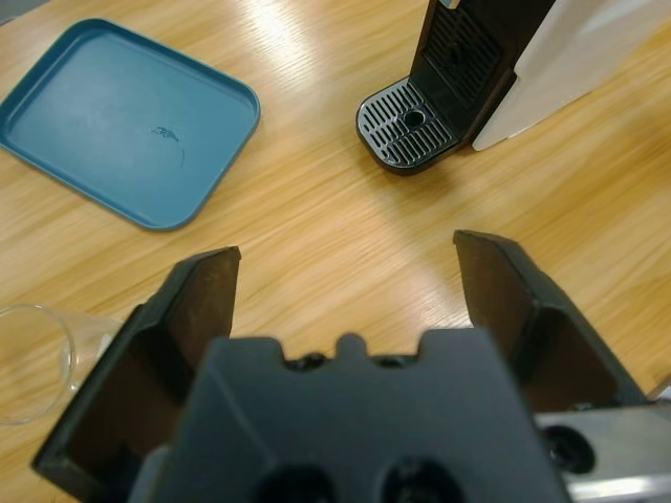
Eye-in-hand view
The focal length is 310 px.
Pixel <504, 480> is 9.3 inches above the work surface.
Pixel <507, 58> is 4.3 inches above the work surface.
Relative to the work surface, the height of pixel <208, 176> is 0.0 inches.
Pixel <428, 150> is 0.8 inches above the work surface.
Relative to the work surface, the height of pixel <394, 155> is 0.8 inches.
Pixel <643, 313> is 0.0 inches above the work surface.
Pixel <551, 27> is 5.5 inches above the work surface.
